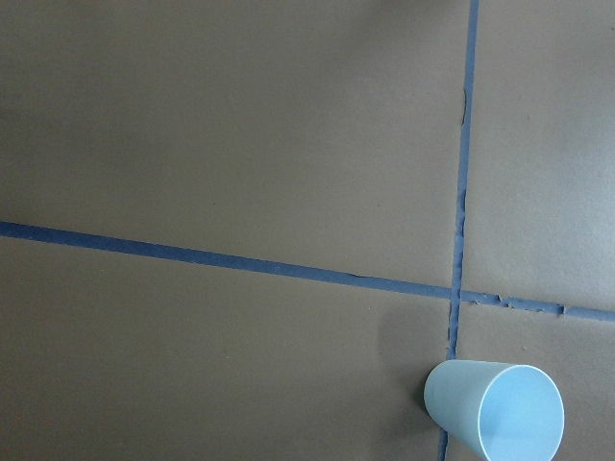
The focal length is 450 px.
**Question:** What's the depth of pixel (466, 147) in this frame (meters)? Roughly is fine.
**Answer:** 0.42 m

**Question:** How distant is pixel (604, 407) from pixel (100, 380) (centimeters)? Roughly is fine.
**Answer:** 47 cm

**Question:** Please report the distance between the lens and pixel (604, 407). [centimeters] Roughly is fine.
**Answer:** 45 cm

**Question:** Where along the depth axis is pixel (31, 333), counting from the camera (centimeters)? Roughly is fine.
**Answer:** 30 cm

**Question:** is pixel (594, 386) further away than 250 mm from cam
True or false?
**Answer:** true

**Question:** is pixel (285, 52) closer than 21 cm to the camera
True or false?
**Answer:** false

